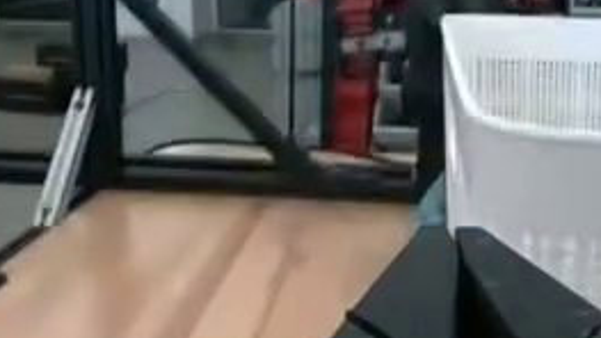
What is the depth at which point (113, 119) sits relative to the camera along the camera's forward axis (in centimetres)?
79.5

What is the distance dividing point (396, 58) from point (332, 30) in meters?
2.058

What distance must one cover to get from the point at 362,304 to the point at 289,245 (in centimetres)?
58.5

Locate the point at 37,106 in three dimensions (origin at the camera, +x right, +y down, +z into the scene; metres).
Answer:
(-1.421, -0.350, 4.203)

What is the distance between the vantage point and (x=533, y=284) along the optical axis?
81 millimetres

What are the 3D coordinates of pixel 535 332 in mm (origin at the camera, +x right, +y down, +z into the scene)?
(23, 16, 70)

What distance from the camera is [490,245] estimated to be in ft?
0.309

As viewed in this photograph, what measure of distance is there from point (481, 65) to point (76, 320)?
0.328m

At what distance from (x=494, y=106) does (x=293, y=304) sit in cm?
21.8

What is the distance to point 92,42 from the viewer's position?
76.0 centimetres

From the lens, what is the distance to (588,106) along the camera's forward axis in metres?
0.428

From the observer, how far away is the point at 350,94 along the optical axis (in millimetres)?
2648

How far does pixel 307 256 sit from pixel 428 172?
17.1 centimetres

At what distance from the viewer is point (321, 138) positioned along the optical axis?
2737 millimetres

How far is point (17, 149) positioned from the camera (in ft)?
2.905

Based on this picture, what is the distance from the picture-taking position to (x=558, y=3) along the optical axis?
2.137 meters

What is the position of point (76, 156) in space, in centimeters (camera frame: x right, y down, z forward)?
(-21.5, -1.3, 74.9)
